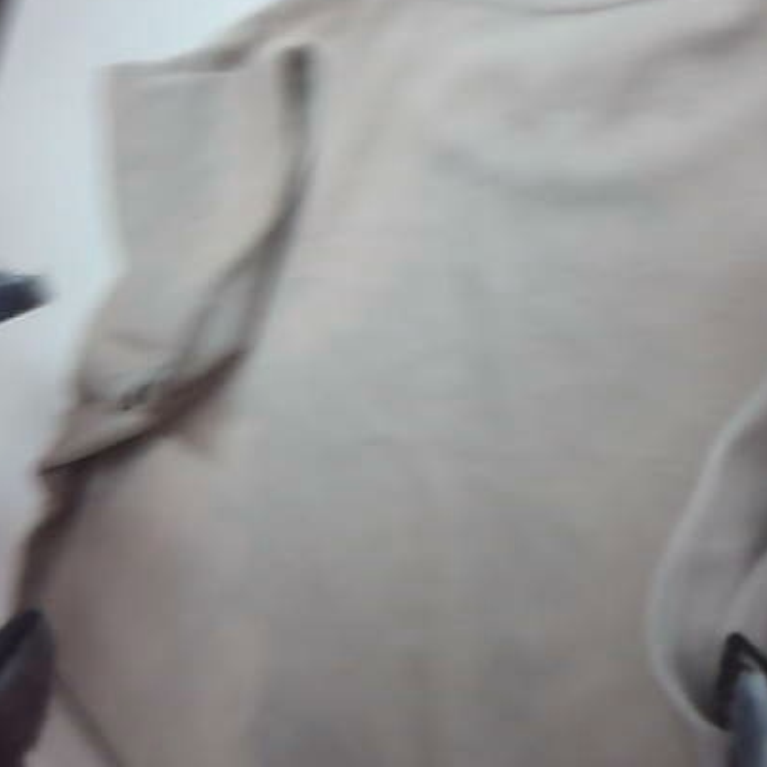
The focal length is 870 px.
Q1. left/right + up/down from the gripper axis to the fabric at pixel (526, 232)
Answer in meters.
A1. Shift 0.024 m right and 0.032 m down.

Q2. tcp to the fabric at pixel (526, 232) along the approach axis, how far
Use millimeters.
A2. That'd be 164 mm.

